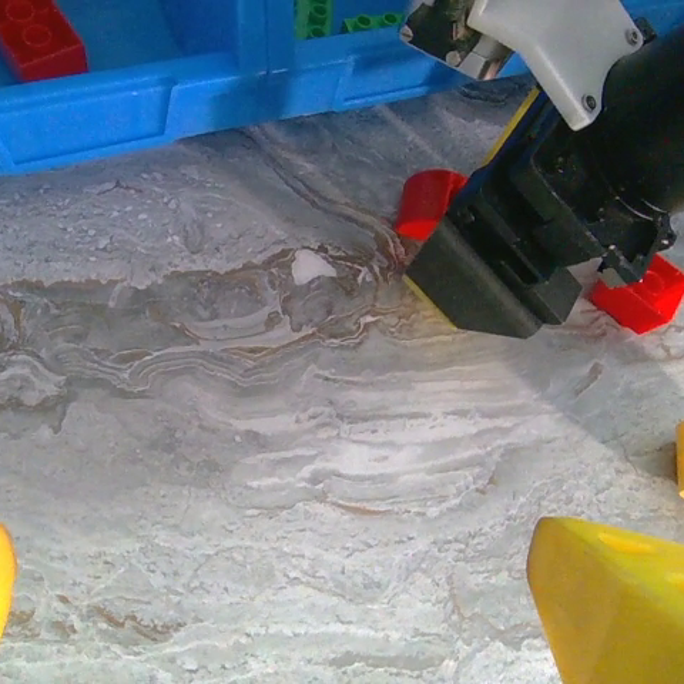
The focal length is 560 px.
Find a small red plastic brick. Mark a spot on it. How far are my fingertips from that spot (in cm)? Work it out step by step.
Where the fingertips would meet: at (268, 553), depth ~ 9.3 cm
Small red plastic brick: at (644, 305), depth ~ 26.7 cm
Forward = object depth - fingertip depth = 26.7 - 9.3 = 17.4 cm
Right of the fingertips ~ 18.4 cm
Down from the fingertips ~ -5.3 cm
Distance = sqrt(forward**2 + right**2 + down**2) = sqrt(17.4**2 + 18.4**2 + (-5.3)**2) = 25.9 cm
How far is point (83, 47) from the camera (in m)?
0.258
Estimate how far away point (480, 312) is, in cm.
22.5
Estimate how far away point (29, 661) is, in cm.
19.6
